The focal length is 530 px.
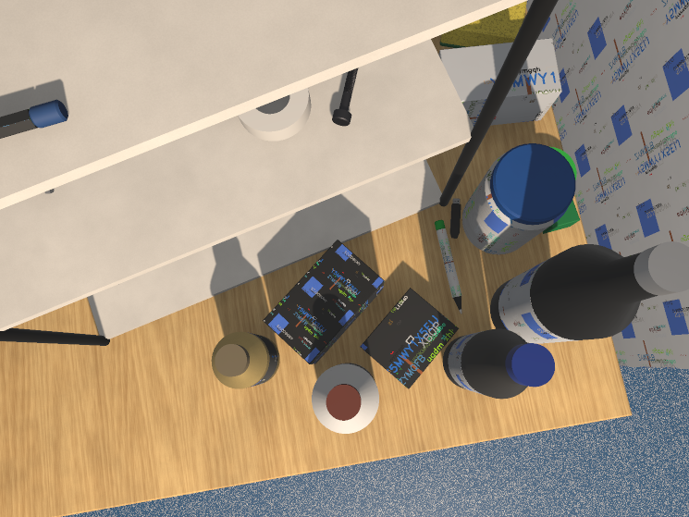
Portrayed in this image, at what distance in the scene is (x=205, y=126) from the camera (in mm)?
261

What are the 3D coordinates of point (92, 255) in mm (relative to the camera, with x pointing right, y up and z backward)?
(-204, 2, -435)

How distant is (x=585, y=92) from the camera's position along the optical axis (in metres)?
1.171

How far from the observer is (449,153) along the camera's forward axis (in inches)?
25.33

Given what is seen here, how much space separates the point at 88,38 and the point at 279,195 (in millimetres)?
198

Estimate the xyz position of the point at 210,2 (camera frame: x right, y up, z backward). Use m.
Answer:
(-0.066, 0.126, -0.265)

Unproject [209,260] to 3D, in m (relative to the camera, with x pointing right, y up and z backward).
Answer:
(-0.156, -0.002, -0.621)

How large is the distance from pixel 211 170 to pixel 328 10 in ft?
0.707

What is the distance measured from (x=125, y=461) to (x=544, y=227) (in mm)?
507

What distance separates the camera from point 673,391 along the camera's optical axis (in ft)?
4.041

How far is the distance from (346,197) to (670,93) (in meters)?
0.634

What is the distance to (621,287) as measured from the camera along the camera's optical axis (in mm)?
348

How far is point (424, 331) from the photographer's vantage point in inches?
22.70

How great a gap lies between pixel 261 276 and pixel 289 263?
3.7 centimetres

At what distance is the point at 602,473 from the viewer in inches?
47.46

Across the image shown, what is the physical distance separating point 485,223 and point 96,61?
0.384 meters

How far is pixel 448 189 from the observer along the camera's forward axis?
1.877 ft

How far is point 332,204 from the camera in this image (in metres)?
0.628
